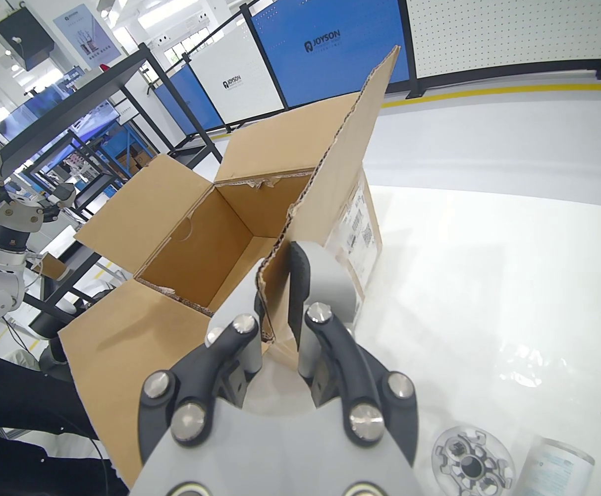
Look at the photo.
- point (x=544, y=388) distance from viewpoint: 21.8 cm.
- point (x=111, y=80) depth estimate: 65.1 cm.
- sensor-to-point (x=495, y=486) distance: 19.2 cm.
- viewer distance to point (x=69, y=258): 83.2 cm.
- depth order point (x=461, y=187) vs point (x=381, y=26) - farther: Point (x=381, y=26).
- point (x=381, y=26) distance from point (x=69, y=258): 265.2 cm.
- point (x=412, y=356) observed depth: 28.4 cm.
